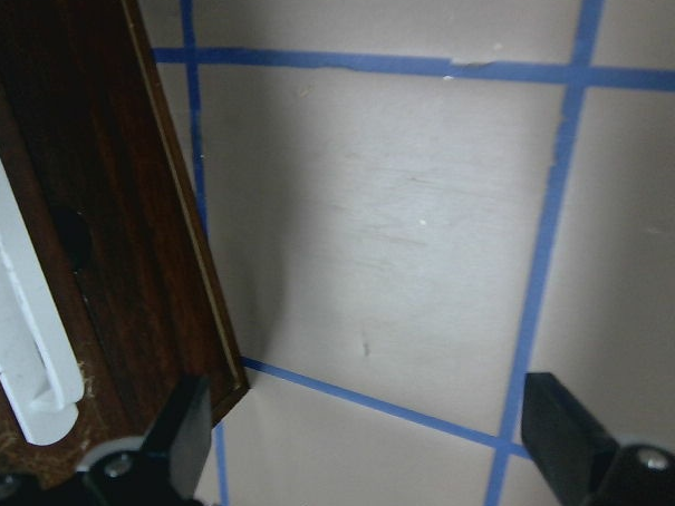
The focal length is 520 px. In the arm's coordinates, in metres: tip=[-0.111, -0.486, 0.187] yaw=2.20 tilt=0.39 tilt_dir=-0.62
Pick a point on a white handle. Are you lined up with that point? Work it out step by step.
White handle: pixel (3, 286)
Spot straight below the gripper: (457, 234)
Error right in the picture ~ -0.186 m
Error up in the picture ~ -0.001 m
Picture right, in the arm's axes = (cos(yaw), sin(yaw)) = (cos(2.20), sin(2.20)) = (-0.589, 0.808)
Picture up, in the arm's axes = (-sin(yaw), cos(yaw)) = (-0.808, -0.589)
Move = error right * picture right + error up * picture up = -0.186 * (-0.589, 0.808) + (-0.001) * (-0.808, -0.589) = (0.110, -0.150) m
New position = tip + move = (-0.111, -0.486) + (0.110, -0.150) = (-0.001, -0.636) m
Distance to move = sqrt(0.110**2 + (-0.150)**2) = 0.186 m
Lined up (within 0.02 m)? 0.186 >= 0.02, so no
